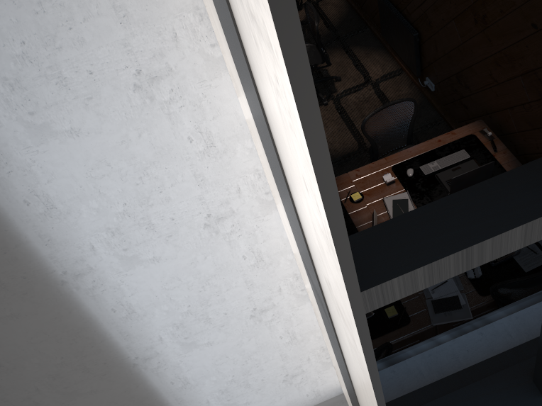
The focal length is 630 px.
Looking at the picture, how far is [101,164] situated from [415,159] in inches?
192

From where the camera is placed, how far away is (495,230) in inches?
35.9

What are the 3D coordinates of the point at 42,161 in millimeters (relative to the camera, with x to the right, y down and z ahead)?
(-370, -68, 1036)

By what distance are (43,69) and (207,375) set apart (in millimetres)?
969

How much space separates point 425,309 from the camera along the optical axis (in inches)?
185

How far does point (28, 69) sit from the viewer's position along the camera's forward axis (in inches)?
36.1

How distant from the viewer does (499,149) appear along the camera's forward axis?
5507mm

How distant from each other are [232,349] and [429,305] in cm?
338

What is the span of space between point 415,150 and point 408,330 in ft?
6.04

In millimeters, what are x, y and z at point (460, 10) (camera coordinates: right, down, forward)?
(1718, -1741, 5573)

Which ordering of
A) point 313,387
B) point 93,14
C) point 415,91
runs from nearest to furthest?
point 93,14 → point 313,387 → point 415,91

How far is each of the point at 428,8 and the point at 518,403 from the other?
17.9 ft

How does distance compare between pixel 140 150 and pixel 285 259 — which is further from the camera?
pixel 285 259

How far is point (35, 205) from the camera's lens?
109cm

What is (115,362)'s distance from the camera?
1.48m

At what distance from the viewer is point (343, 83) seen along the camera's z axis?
7734mm

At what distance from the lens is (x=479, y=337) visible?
6.25ft

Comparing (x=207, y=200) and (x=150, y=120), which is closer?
(x=150, y=120)

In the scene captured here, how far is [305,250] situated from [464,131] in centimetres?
530

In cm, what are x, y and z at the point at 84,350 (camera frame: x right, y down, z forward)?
(-41, 32, 141)

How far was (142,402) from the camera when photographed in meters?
1.63

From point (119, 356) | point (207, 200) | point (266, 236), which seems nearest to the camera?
point (207, 200)
